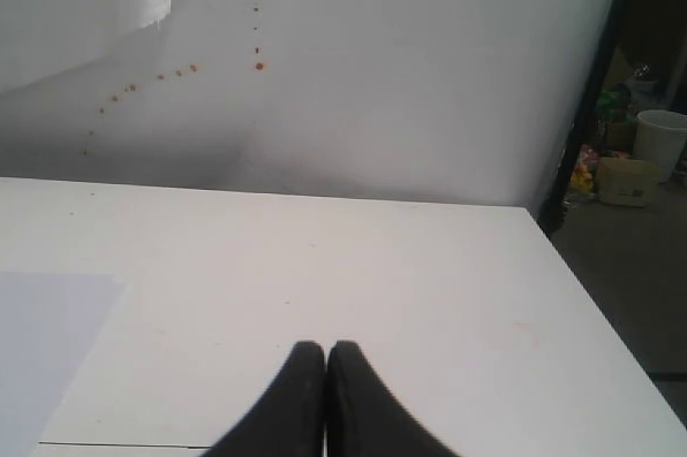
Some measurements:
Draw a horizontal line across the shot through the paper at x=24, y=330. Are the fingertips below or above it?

below

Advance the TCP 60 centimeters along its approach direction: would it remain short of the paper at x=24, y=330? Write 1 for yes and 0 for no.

0

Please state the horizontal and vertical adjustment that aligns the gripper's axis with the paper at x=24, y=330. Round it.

23 centimeters left, then 14 centimeters down

